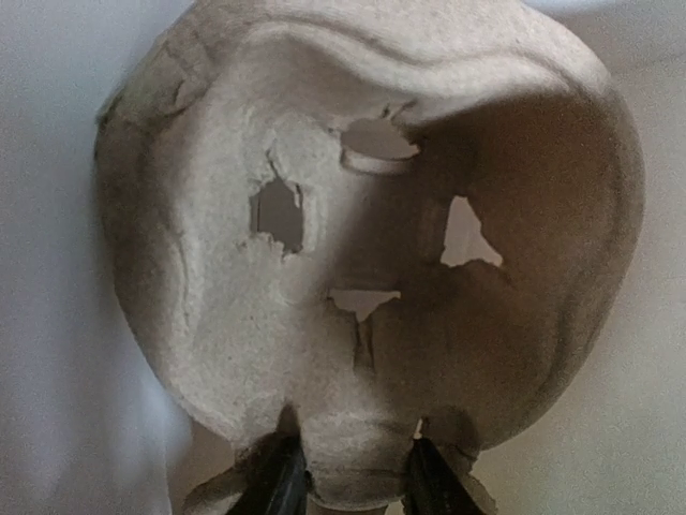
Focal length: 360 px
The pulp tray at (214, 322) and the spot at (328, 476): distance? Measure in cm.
4.6
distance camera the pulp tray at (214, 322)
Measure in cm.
7.5
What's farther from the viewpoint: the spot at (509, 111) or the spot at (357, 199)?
spot at (357, 199)
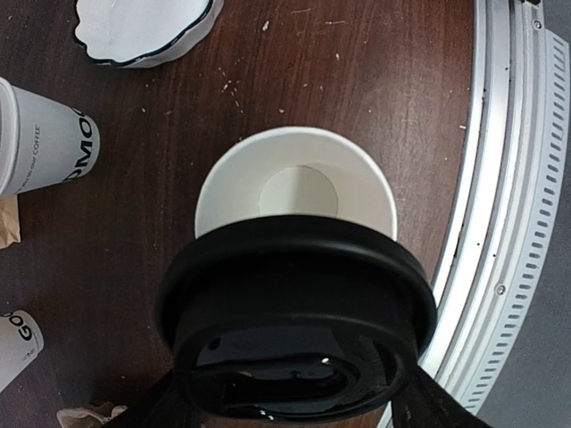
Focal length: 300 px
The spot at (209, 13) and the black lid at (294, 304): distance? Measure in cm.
20.7
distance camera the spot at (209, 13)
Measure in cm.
17.0
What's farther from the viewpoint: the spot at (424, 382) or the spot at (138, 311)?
spot at (138, 311)
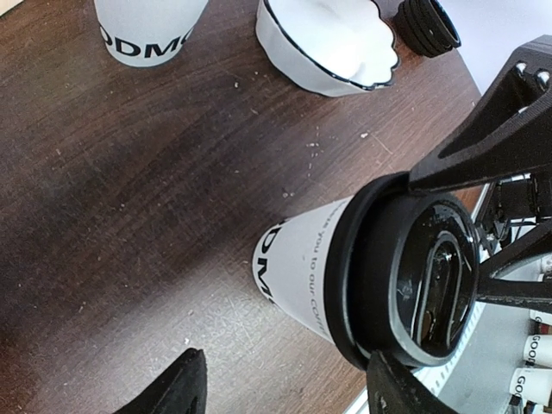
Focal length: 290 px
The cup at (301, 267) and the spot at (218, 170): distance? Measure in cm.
10.1
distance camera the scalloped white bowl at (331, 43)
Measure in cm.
23.9
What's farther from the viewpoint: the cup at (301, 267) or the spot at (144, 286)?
spot at (144, 286)
